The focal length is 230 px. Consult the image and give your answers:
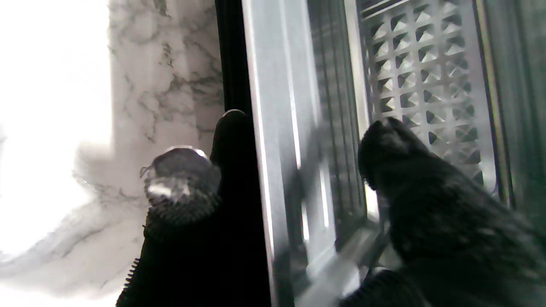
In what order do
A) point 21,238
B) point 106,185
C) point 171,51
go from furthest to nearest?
point 171,51
point 106,185
point 21,238

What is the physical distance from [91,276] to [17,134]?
6.5 cm

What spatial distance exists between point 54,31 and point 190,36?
0.072 m

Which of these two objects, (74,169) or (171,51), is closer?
(74,169)

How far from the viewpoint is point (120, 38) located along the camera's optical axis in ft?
0.392

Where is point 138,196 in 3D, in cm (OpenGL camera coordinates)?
(-6.6, -2.1, -11.9)

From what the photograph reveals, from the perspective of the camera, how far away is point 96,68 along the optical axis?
4.32 inches

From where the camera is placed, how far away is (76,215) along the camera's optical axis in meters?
0.099

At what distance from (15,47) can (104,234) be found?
84mm

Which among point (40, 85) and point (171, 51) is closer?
point (40, 85)

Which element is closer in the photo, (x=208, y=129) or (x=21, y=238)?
(x=21, y=238)

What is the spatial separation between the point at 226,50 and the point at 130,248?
0.141 meters

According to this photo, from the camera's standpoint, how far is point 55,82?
9.8 centimetres

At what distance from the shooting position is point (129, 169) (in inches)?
4.61

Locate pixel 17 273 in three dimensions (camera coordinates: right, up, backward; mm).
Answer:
(-92, -43, -84)

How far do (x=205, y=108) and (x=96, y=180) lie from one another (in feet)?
0.251

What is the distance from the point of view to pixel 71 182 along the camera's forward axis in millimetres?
99

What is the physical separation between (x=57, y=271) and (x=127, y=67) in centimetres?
9.8

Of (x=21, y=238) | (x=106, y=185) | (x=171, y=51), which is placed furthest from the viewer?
(x=171, y=51)

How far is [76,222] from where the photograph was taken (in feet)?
0.325

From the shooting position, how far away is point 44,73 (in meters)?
0.095

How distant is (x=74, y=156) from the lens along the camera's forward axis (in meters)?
0.100

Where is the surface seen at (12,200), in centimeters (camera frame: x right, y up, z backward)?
(-9.5, -1.6, -8.5)
